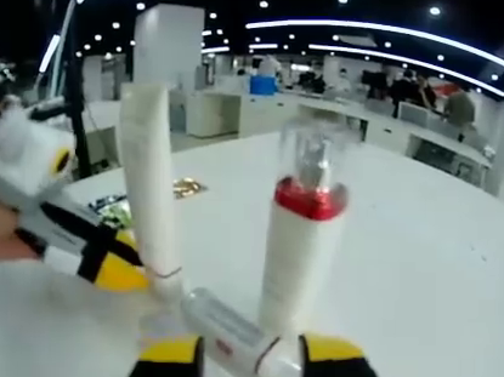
What distance separates the tall bottle at <311, 190> from the white tube at <146, 153>, in centimeters? A rough figure will do. Answer in JSON.
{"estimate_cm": 11}
Which of the tall bottle at <311, 190> and the white tube at <146, 153> is at the front, depth-wise? Answer in JSON.
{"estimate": "tall bottle"}
the tall bottle at <311, 190>, width
In centimeters, please. A rough figure will do. Answer in JSON.
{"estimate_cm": 4}
